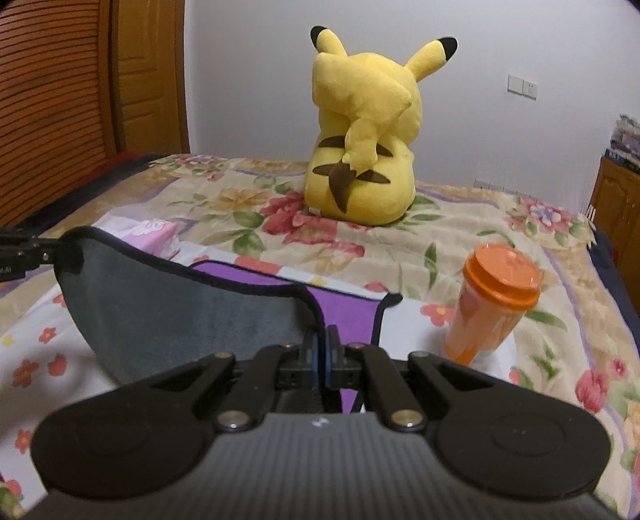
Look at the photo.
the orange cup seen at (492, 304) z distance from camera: 22.3 cm
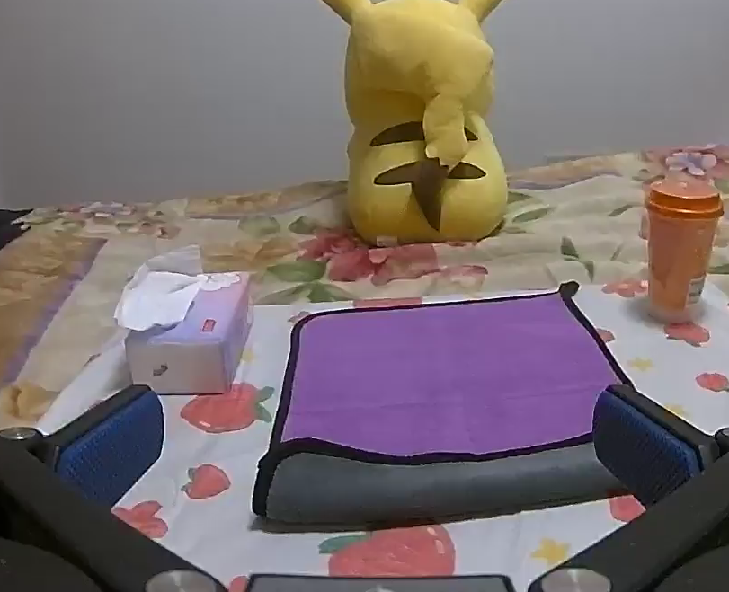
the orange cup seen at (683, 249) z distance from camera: 60.3 cm
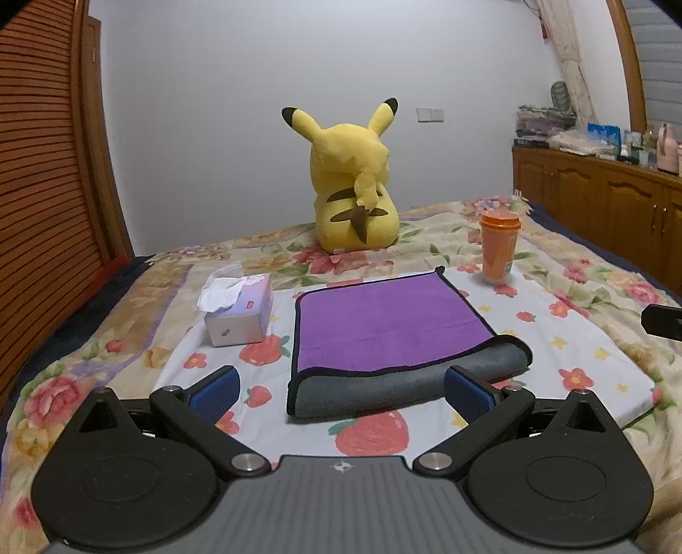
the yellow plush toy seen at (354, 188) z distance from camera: 77.7 cm
